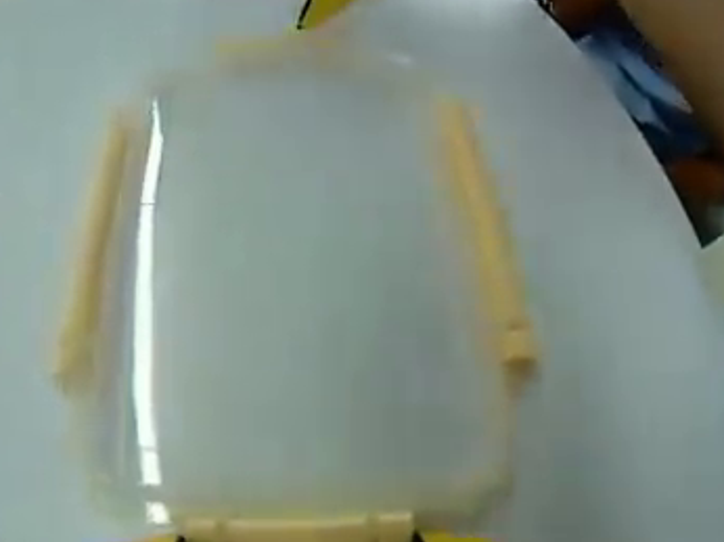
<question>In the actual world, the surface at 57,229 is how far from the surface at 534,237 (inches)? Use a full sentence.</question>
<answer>The surface at 57,229 and the surface at 534,237 sit about 7.6in from each other.</answer>
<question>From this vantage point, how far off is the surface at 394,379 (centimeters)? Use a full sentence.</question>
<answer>The surface at 394,379 has a depth from the camera of 13.6cm.</answer>
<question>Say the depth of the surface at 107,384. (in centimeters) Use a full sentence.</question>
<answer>Measured from the camera, the surface at 107,384 is 12.3cm away.</answer>
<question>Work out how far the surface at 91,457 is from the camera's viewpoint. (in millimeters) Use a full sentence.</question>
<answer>From the lens, the surface at 91,457 is about 111mm away.</answer>
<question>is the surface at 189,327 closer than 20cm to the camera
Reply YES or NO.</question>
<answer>YES</answer>
